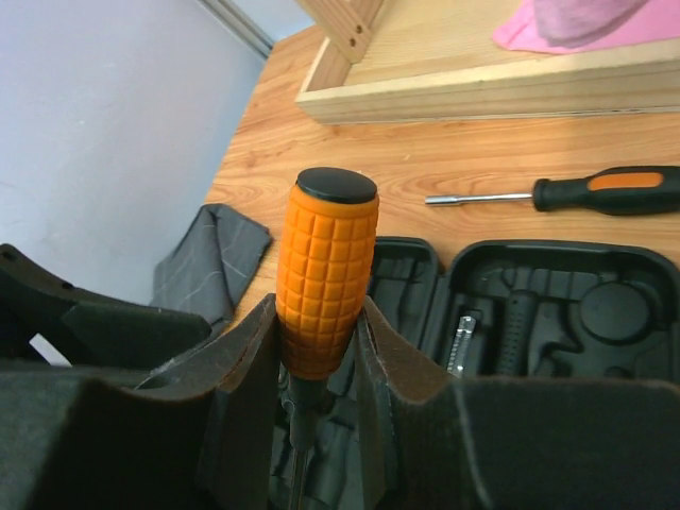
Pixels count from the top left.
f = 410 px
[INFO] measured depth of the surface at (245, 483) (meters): 0.078
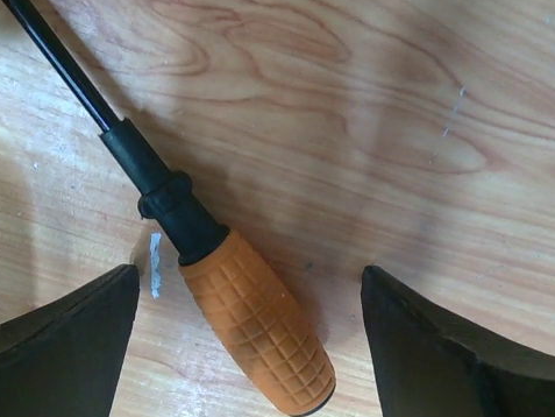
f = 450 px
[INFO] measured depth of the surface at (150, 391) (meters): 0.176
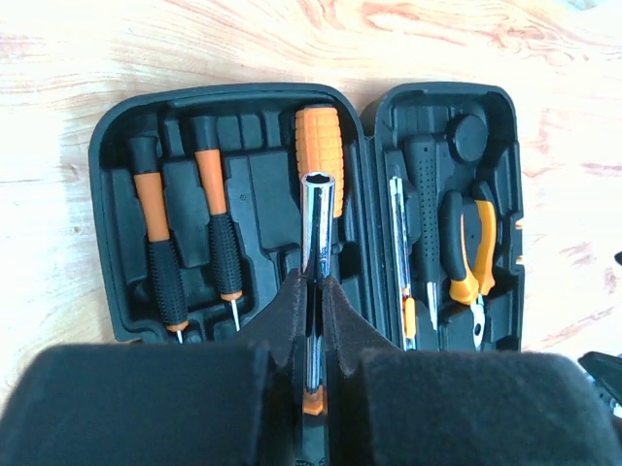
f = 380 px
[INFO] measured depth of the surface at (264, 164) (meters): 0.208
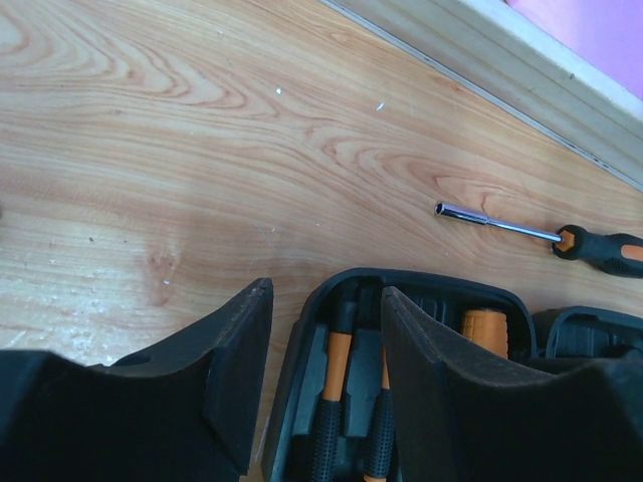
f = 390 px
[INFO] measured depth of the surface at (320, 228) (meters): 0.219
